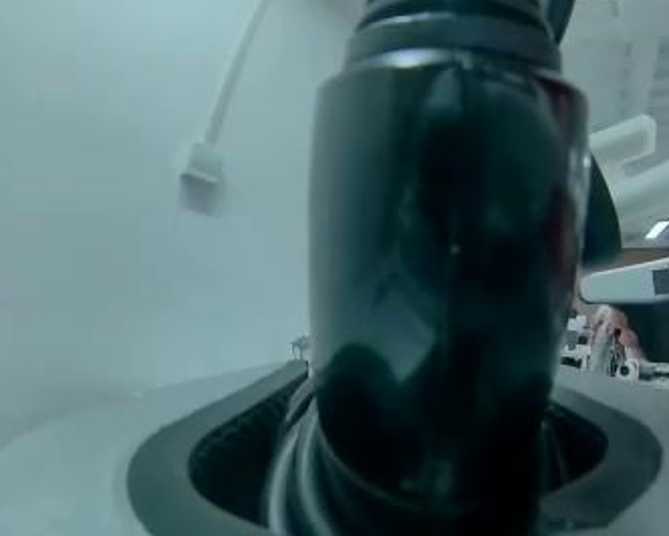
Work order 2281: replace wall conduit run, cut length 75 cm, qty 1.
Which one's nearer, the point @ <452, 287> or the spot at <305, 95>? Answer: Should be the point @ <452, 287>.
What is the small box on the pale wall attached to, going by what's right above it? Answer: A thin cable or conduit
Between the spot at <395, 275> and the spot at <178, 365>, what's closest to the camera? Answer: The spot at <395, 275> is closest.
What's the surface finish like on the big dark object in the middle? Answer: It's smooth and glossy, with visible reflections.
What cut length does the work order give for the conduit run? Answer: The work order gives a cut length of 75 cm.
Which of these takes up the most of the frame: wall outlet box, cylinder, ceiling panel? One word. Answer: Cylinder
